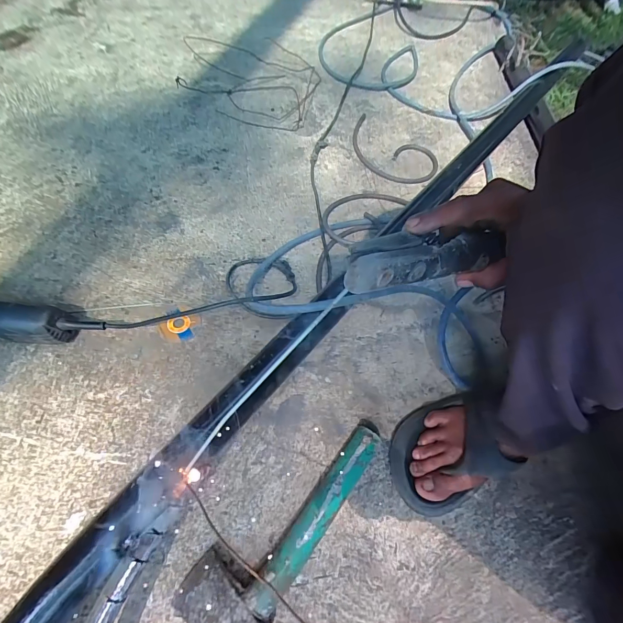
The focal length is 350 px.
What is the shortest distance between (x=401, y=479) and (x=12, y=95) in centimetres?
104.1

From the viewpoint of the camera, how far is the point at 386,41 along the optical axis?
1036 mm

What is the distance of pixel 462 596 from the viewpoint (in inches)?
14.99

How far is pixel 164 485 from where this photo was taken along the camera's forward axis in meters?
0.322

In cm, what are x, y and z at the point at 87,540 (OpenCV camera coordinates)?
(-19.0, 19.4, 29.5)

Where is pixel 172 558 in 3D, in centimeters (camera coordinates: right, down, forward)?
(-15.0, 26.7, 37.7)

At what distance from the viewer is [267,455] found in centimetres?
43.4

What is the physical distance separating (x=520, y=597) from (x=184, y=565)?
0.371 m

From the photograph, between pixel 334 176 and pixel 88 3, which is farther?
pixel 88 3

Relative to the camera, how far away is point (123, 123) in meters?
0.724

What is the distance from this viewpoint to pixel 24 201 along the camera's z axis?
1.992ft

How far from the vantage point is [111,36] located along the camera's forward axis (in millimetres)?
877

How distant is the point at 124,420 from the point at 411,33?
1311 millimetres

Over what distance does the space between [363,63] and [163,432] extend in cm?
104.4

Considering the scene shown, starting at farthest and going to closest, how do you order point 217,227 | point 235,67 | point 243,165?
point 235,67, point 243,165, point 217,227

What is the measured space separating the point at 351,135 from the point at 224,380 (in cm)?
61.6

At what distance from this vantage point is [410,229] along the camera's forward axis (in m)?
0.276

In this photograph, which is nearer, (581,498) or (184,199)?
(581,498)

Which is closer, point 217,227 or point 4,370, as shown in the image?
point 4,370

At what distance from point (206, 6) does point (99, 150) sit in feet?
2.248

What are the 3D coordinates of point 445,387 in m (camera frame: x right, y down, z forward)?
(0.192, 0.109, 0.497)

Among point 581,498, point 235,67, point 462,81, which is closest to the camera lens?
point 581,498

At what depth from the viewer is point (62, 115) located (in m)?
0.718
